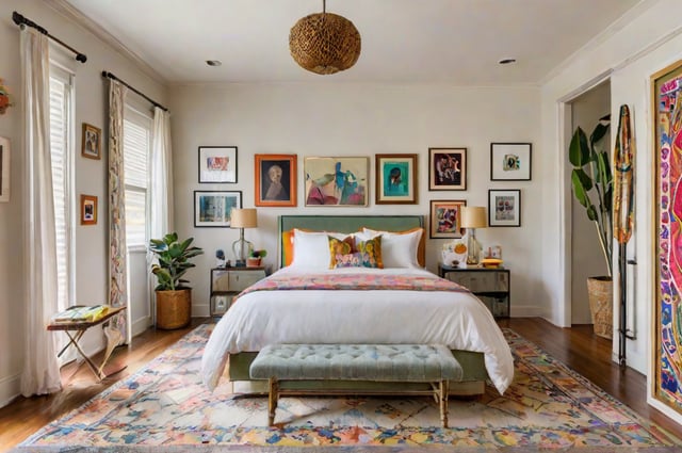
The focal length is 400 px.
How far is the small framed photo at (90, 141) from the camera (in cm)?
356.1
